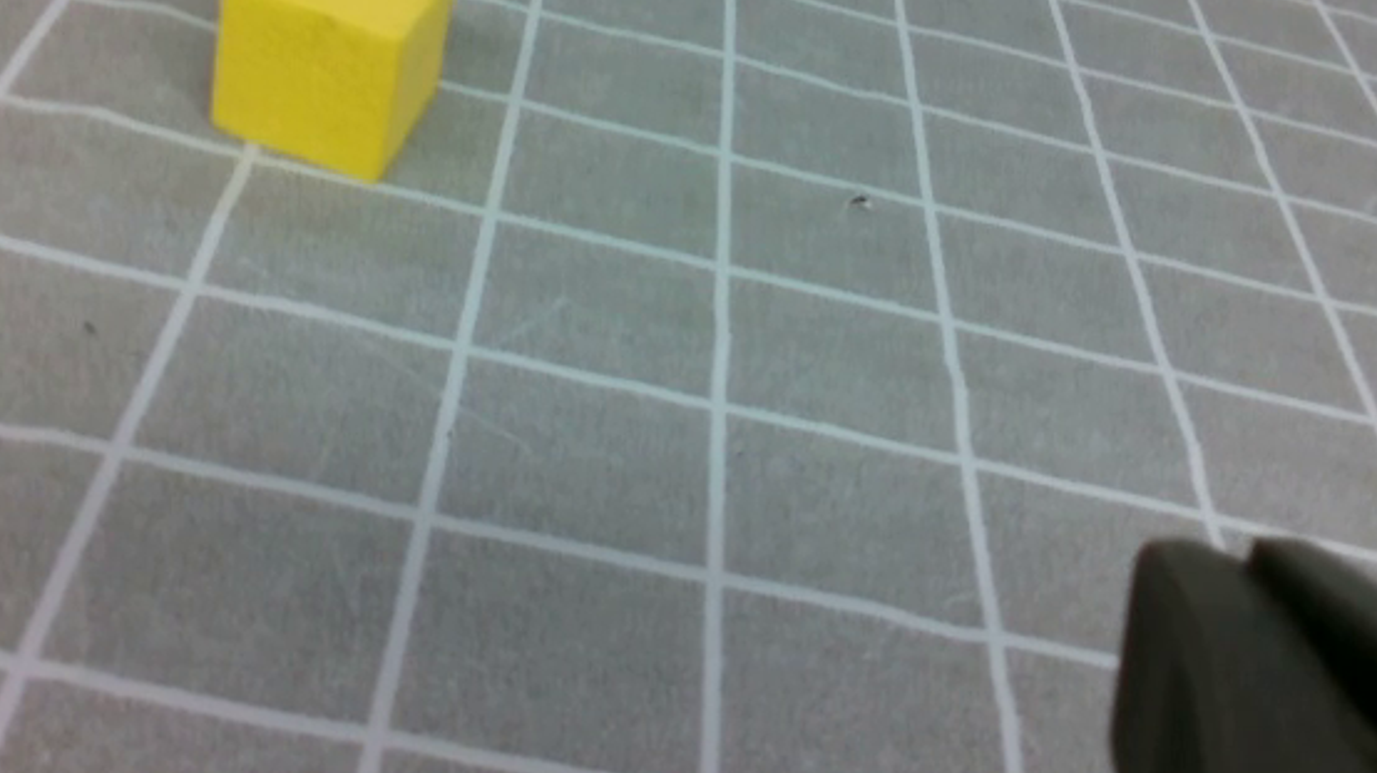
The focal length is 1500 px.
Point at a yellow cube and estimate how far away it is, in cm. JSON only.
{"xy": [334, 3], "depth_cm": 27.8}
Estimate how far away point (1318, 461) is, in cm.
31.0
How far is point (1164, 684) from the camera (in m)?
0.106
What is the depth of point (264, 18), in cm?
27.9
